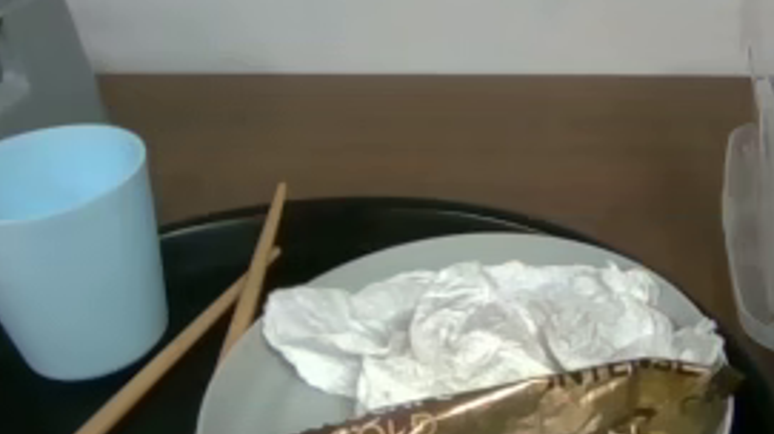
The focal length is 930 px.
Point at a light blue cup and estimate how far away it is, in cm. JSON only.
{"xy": [61, 241], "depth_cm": 33.1}
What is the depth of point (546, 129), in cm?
56.2
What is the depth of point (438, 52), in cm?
63.9
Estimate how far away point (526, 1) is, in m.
0.61
